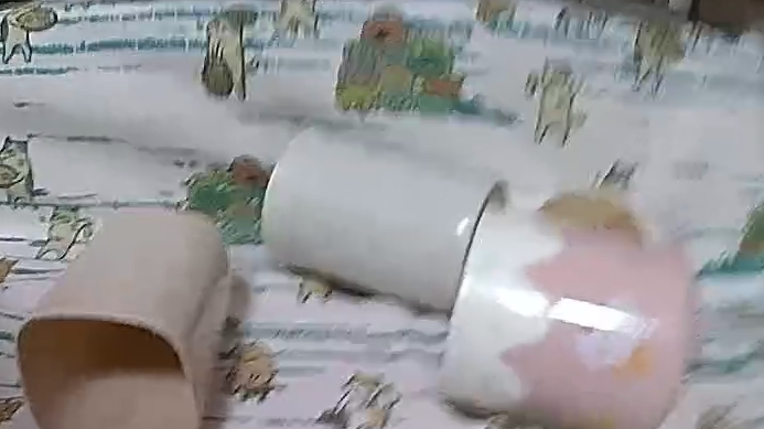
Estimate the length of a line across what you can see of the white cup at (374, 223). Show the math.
Physical span ≈ 7.4 cm
Opposite edges: (356, 287), (396, 150)
Span in the image = √((396 − 356)² + (287 − 150)²) = 143 px
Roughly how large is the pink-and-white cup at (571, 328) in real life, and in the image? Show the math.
Physical span ≈ 7.7 cm
Opposite edges: (549, 425), (594, 230)
Span in the image = √((594 − 549)² + (425 − 230)²) = 200 px
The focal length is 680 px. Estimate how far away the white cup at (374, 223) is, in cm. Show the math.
Depth = focal length × physical span / span in the image = 680 × 7.4 / 143 = 35.2 cm
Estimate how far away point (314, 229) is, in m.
0.346
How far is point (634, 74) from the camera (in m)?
0.389
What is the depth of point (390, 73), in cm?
38.2
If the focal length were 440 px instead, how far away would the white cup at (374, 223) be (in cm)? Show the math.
Depth = focal length × physical span / span in the image = 440 × 7.4 / 143 = 22.8 cm
